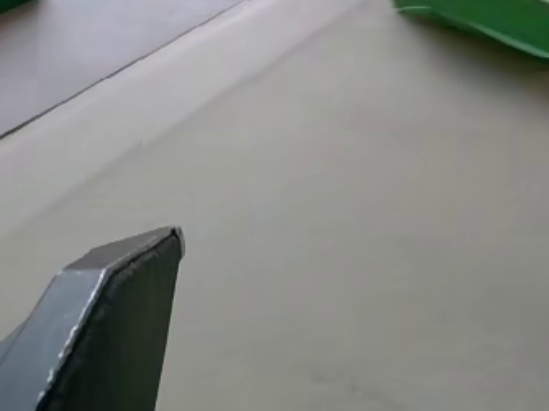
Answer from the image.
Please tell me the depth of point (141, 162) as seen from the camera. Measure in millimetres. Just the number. 296
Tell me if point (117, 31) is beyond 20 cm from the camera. Yes
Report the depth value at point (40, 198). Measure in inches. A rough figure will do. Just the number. 11
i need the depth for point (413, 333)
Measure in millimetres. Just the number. 230
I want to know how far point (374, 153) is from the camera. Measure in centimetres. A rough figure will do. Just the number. 30
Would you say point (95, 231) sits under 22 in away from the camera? Yes
